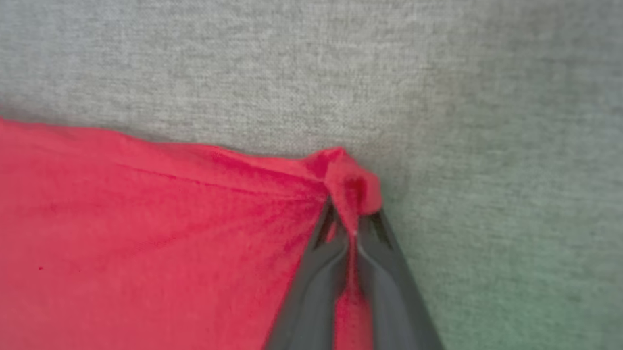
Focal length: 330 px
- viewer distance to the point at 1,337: 14.6 cm.
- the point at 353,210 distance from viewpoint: 8.4 cm.
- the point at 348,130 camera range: 9.3 cm.
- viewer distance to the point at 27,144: 12.6 cm.
